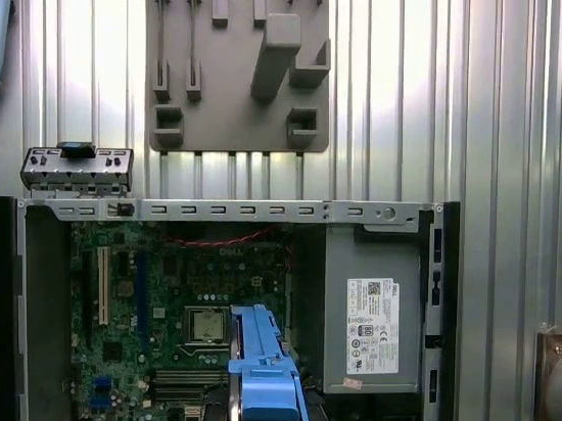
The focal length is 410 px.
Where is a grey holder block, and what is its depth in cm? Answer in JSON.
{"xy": [281, 40], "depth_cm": 32.7}
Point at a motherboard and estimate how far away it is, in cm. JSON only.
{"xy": [156, 286], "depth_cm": 45.6}
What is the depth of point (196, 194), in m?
0.473
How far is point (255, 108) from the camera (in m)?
0.466
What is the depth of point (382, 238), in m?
0.320
